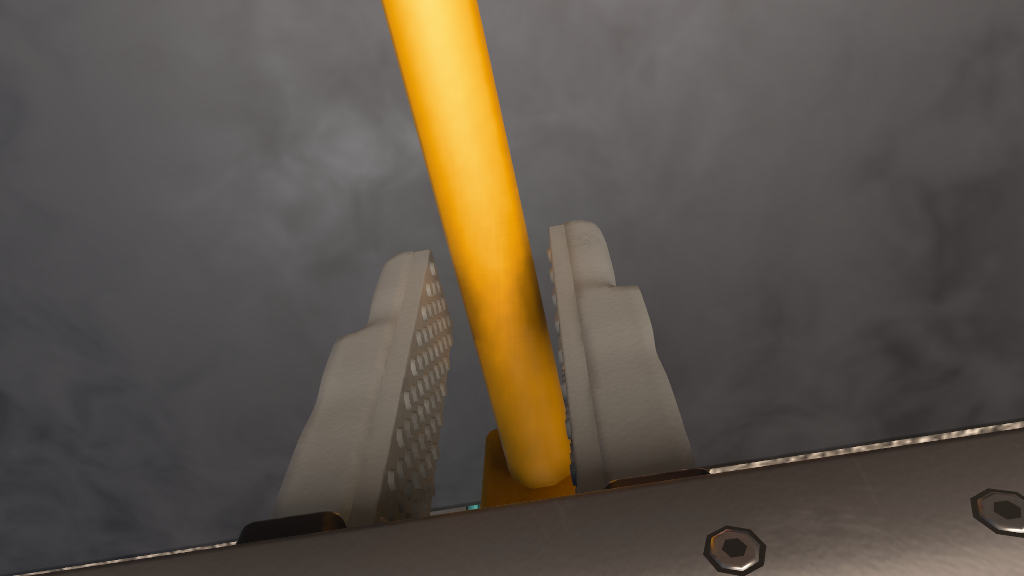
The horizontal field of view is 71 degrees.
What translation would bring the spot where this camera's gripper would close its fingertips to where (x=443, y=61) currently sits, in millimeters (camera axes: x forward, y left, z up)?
(-34, 9, 35)

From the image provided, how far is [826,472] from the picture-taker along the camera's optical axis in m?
0.062

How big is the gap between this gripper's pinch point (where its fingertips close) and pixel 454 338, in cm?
33.1

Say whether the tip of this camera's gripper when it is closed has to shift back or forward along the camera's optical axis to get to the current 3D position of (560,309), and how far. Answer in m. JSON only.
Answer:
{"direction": "back", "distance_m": 0.035}

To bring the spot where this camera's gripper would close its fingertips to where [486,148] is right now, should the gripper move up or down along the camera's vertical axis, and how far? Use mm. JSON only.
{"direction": "up", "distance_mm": 23}

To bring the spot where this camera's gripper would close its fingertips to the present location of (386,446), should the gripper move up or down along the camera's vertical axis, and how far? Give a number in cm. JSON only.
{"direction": "down", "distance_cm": 2.4}

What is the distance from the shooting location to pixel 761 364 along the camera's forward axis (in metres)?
0.493

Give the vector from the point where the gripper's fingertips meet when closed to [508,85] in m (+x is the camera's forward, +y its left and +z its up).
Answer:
(0.243, -0.001, 0.110)

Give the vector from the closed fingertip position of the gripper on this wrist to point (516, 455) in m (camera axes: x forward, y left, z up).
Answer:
(0.005, -0.004, -0.039)

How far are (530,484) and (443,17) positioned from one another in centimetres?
9.9

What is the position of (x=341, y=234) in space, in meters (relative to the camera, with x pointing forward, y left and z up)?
(0.440, 0.105, 0.033)

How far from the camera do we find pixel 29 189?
1.390ft

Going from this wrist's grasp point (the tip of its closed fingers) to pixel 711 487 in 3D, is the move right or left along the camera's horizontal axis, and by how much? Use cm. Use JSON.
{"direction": "right", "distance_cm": 2.0}

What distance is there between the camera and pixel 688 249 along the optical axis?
0.448 m

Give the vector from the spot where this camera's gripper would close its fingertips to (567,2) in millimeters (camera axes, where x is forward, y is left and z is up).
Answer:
(222, -32, 147)

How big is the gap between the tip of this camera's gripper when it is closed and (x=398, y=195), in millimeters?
288

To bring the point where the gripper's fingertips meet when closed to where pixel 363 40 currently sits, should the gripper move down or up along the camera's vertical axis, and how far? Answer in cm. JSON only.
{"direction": "up", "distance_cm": 13.0}

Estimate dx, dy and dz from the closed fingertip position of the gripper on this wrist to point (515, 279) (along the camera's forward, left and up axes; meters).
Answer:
(-0.014, -0.003, -0.001)
